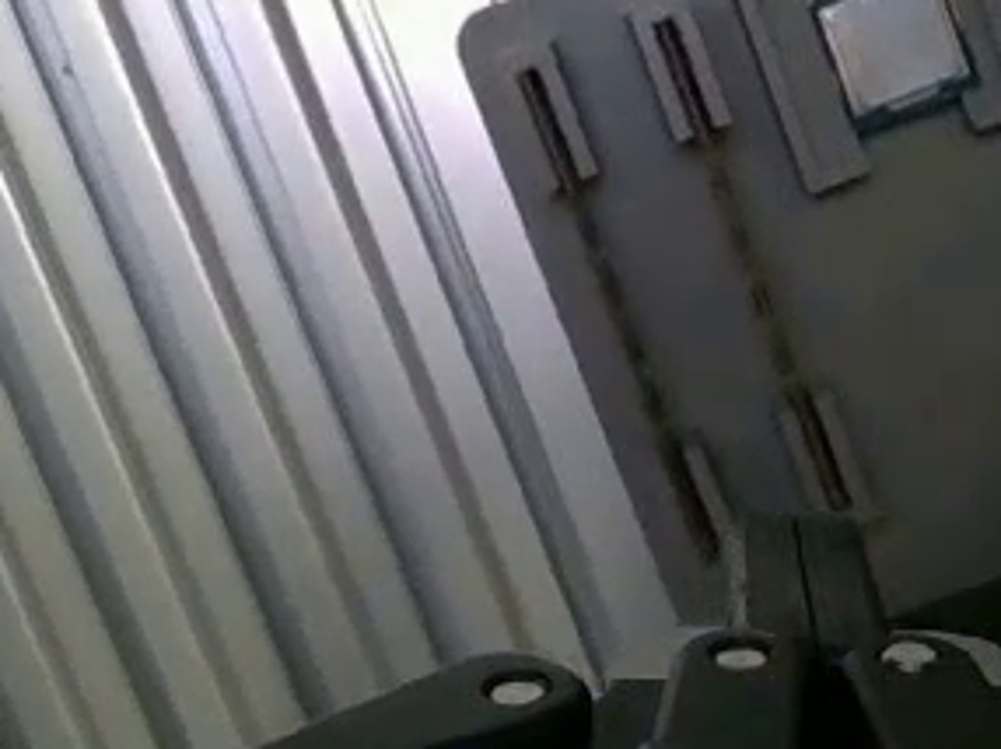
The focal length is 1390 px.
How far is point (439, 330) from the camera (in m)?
0.374
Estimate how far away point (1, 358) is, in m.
0.368
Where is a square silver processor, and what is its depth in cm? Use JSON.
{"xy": [887, 33], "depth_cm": 35.6}
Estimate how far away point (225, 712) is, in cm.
37.9
